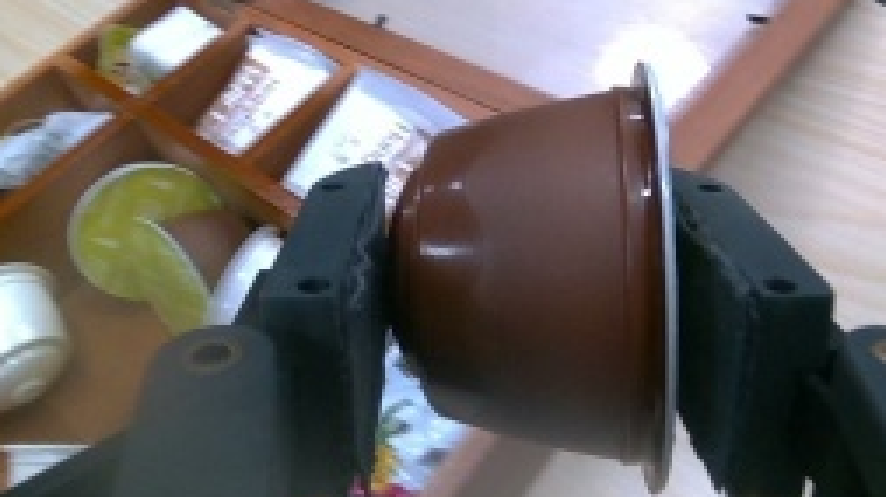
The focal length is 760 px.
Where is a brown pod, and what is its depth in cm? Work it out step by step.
Location: (534, 278)
Endpoints: (528, 110), (528, 439)
Size in pixels = 439 − 110 = 329 px
Actual size ≈ 4.0 cm
Distance = focal length × actual size / size in pixels = 760 × 4.0 / 329 = 9.2 cm
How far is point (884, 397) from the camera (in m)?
0.062
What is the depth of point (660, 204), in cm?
8.3
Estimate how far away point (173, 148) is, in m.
0.284
